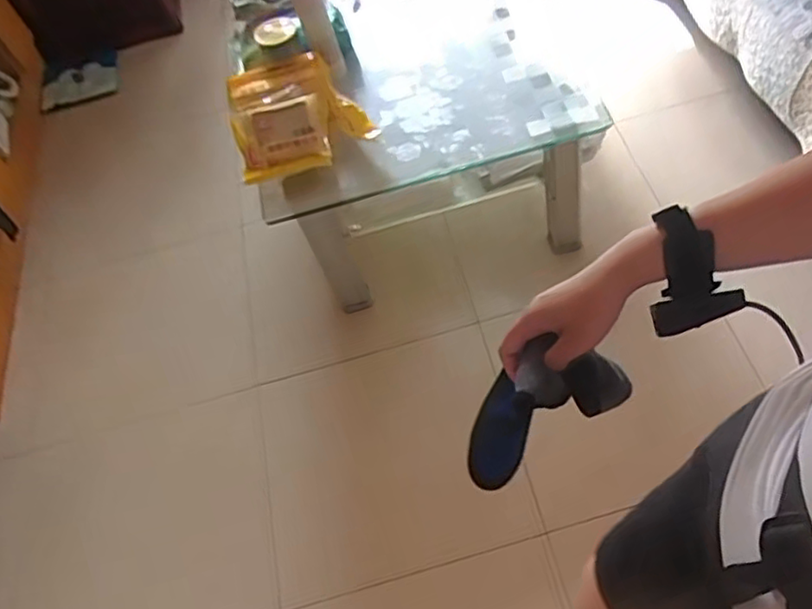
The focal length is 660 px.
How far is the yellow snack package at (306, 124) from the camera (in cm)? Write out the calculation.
Opposite edges: (243, 170), (377, 128)
Real span ~ 31.6 cm
Apparent span = sqrt((377 - 243)**2 + (170 - 128)**2) = 140 px
Distance = focal length * real span / apparent span = 660 * 31.6 / 140 = 149.0 cm
